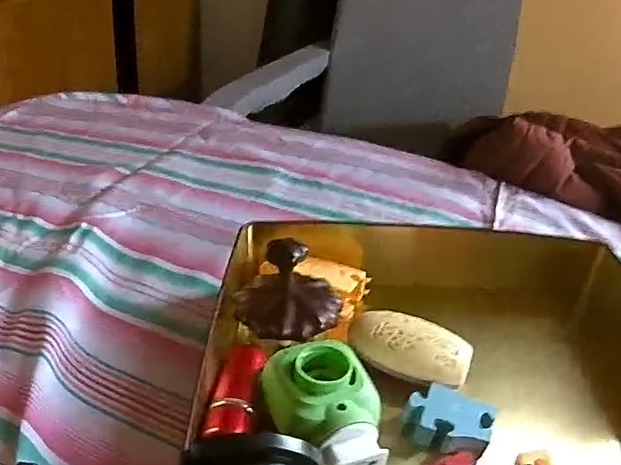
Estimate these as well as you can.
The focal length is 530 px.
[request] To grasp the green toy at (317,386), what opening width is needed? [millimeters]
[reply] Just about 52 mm.
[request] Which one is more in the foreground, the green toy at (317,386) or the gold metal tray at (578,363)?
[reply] The green toy is in front.
